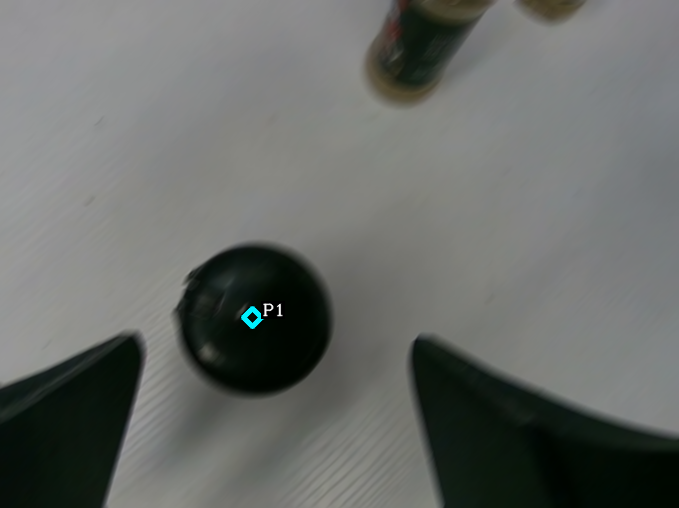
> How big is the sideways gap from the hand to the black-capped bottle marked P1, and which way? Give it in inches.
left 0.2 in
